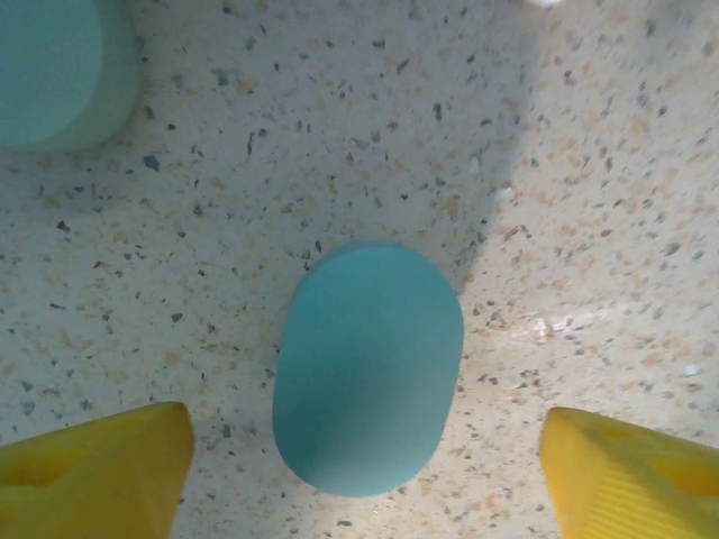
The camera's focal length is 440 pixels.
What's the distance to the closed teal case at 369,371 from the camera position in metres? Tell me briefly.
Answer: Estimated at 0.09 m.
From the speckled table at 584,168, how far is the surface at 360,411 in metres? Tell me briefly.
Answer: Somewhere around 0.09 m.
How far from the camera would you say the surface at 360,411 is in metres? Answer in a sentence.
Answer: It's 0.10 m away.
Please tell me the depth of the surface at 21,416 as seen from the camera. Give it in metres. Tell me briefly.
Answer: About 0.12 m.
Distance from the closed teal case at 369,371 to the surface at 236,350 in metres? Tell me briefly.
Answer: Straight line: 0.04 m.
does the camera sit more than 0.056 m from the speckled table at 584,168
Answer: yes
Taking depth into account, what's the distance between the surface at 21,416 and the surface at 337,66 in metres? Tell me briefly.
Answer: approx 0.12 m
